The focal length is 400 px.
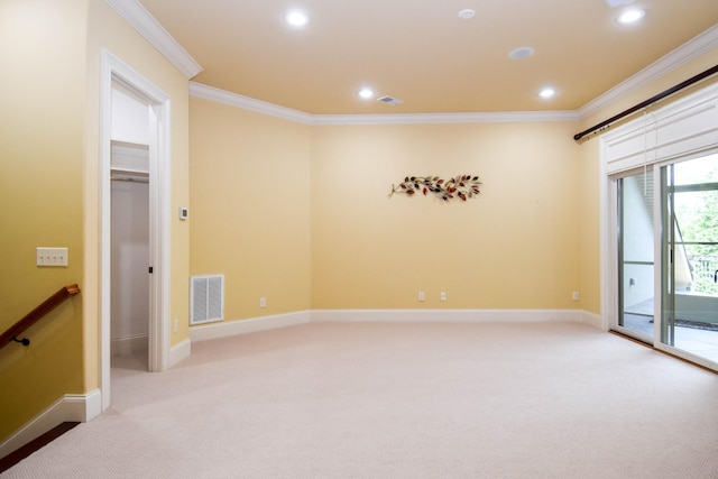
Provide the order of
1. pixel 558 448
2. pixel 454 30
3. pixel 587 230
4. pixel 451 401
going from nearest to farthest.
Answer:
pixel 558 448
pixel 451 401
pixel 454 30
pixel 587 230

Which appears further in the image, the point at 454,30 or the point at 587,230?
the point at 587,230

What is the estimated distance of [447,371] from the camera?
3.55 metres

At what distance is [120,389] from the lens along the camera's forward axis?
10.2ft

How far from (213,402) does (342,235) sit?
3.26m

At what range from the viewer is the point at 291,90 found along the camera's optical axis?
4.79 m

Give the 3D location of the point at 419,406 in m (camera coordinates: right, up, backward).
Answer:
(0.43, -1.18, -2.80)

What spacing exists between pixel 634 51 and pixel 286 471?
4.61 m

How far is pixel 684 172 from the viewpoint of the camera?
3.91m

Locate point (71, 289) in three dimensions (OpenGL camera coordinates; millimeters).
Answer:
(-1833, -322, -2518)

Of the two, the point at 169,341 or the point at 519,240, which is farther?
the point at 519,240

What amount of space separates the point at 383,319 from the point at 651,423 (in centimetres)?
356

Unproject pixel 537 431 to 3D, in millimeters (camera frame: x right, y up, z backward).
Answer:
(1100, -1180, -2430)

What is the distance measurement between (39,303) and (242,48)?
270 cm

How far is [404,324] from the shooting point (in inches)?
220

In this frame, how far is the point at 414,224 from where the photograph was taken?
5789 millimetres

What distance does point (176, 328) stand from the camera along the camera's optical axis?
3.90 meters

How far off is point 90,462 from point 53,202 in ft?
5.23

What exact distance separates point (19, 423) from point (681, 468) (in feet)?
12.7

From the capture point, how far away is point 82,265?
257 centimetres

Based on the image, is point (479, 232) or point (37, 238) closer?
point (37, 238)

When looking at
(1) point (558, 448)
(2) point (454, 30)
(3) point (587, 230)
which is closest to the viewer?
(1) point (558, 448)

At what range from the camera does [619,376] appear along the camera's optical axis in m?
3.42
